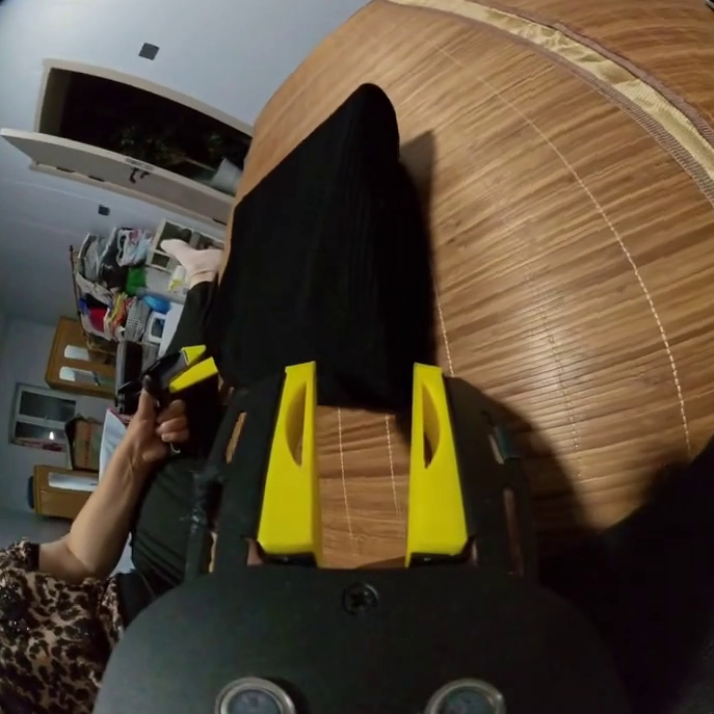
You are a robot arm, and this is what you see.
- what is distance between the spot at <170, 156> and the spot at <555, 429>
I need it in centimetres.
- Roughly 383.9 centimetres.
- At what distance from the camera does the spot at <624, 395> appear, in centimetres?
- 11.6 centimetres, roughly.
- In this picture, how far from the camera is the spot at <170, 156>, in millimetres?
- Around 2384 millimetres.
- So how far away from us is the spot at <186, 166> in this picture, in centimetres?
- Somewhere near 262.9 centimetres.
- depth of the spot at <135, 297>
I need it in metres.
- 2.295 metres.
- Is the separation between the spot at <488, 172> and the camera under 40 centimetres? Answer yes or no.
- Yes.
